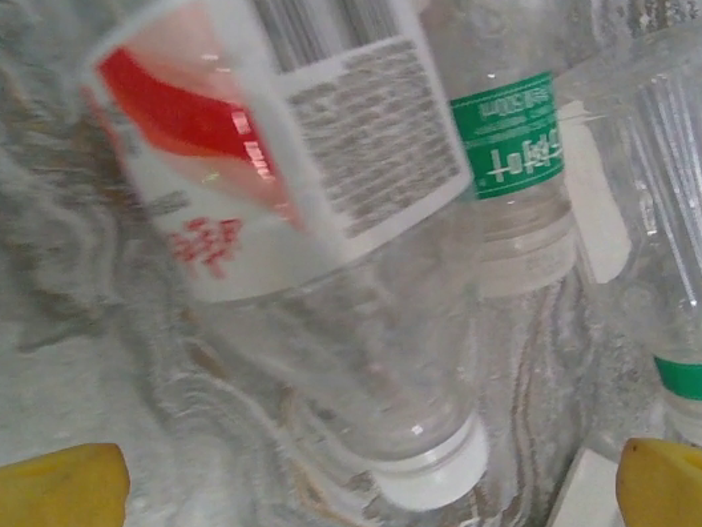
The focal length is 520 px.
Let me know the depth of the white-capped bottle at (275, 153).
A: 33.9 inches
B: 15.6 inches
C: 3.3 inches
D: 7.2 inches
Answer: C
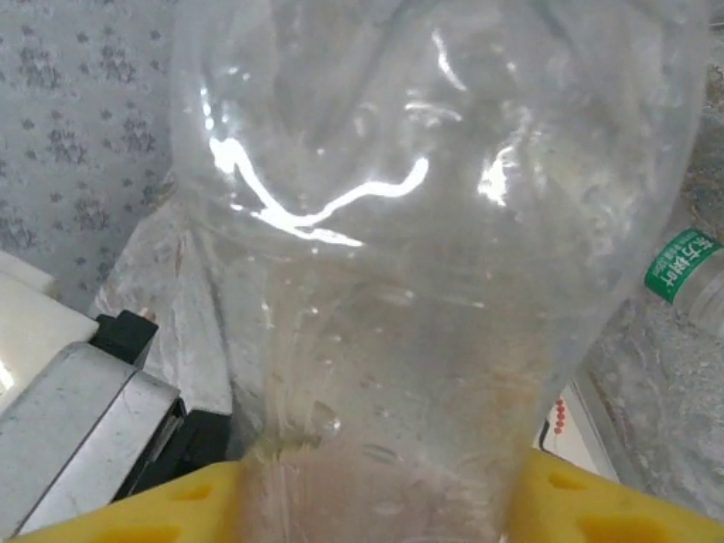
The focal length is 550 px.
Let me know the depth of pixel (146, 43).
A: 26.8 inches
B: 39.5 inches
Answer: A
